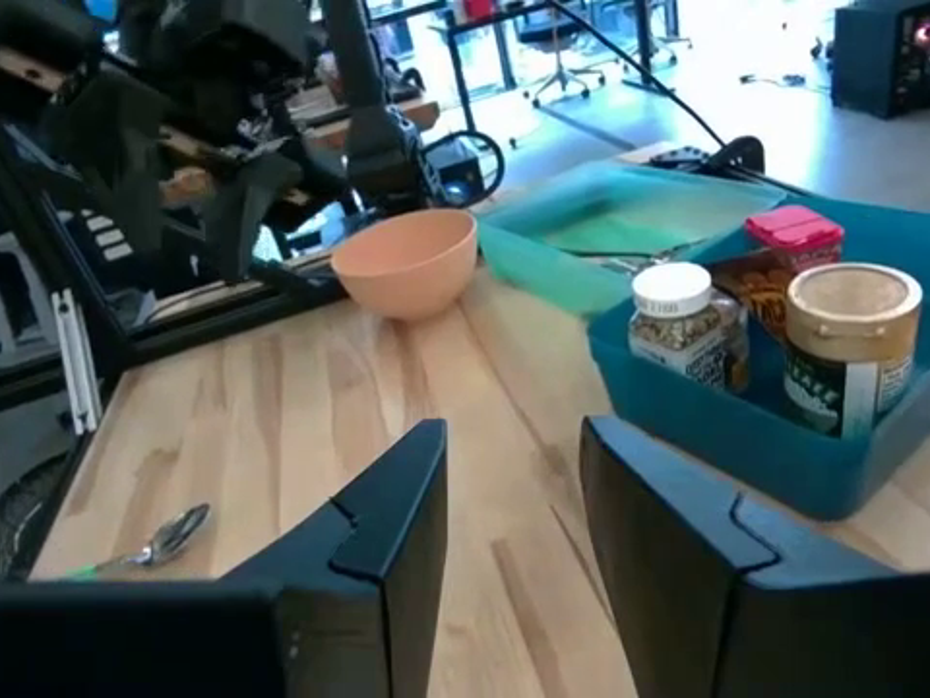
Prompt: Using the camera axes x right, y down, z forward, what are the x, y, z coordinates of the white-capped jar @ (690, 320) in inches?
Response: 5.0, -0.6, 14.2

